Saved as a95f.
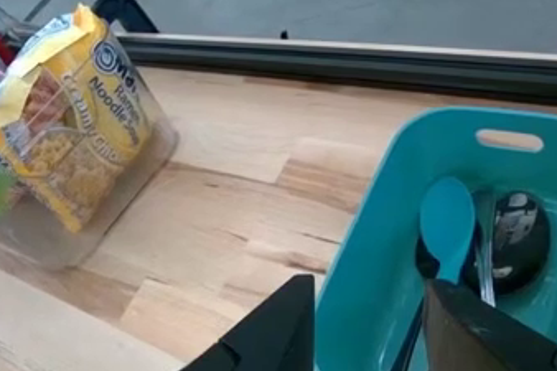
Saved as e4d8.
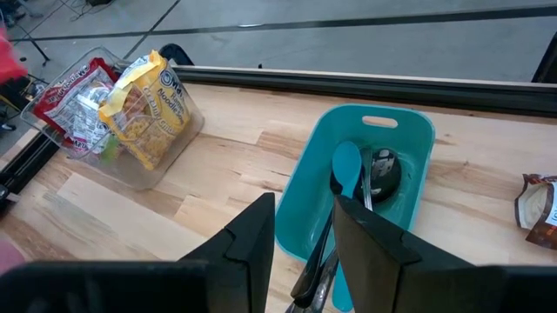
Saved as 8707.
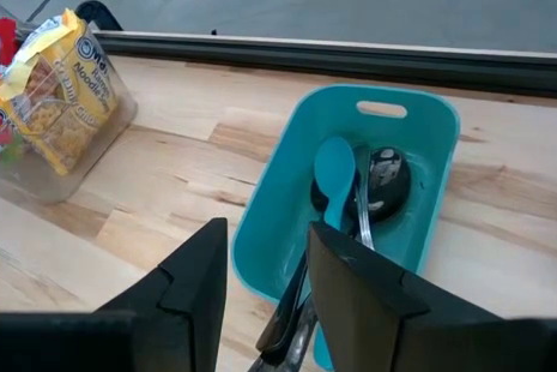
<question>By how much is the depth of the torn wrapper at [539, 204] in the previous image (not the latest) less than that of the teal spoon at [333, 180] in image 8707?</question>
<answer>2.9 in</answer>
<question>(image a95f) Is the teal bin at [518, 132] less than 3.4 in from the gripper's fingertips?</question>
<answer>No</answer>
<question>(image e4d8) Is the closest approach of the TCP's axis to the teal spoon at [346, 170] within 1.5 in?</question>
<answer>No</answer>
